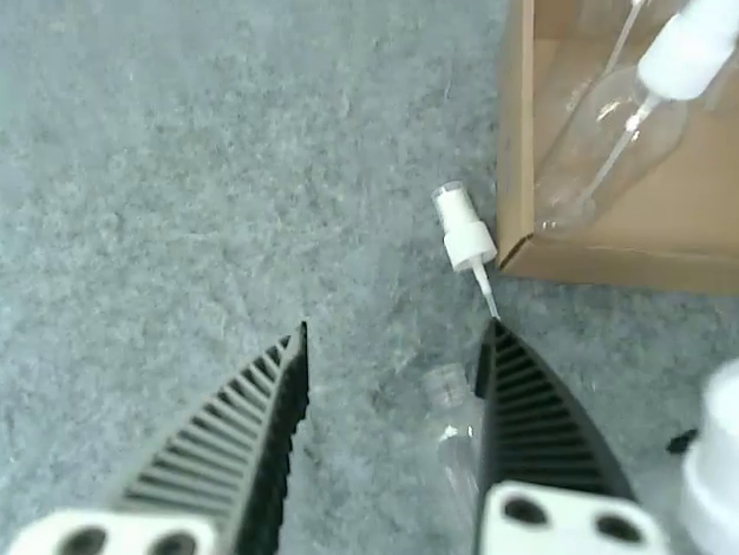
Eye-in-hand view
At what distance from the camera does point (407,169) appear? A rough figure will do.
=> 29 cm
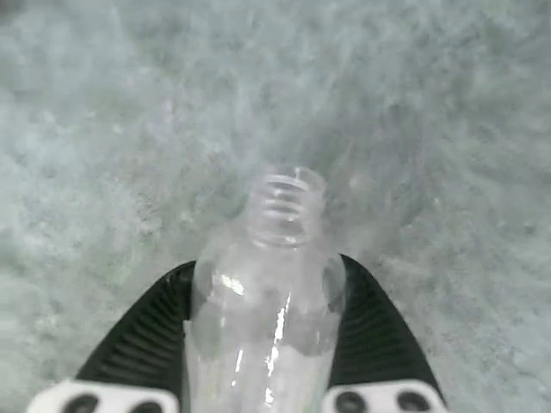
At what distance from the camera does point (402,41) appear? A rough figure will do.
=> 11 cm
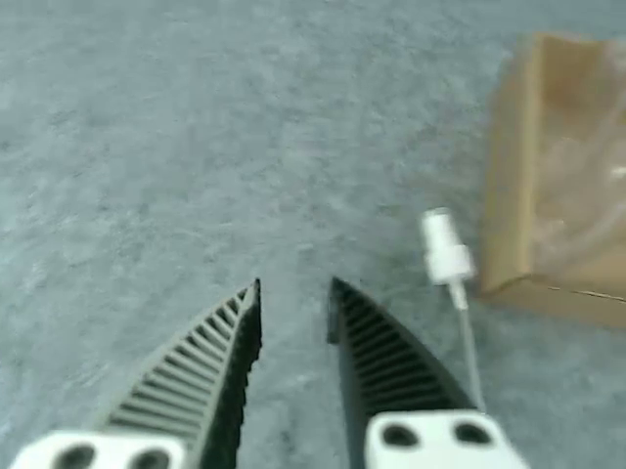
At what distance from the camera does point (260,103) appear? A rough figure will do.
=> 29 cm
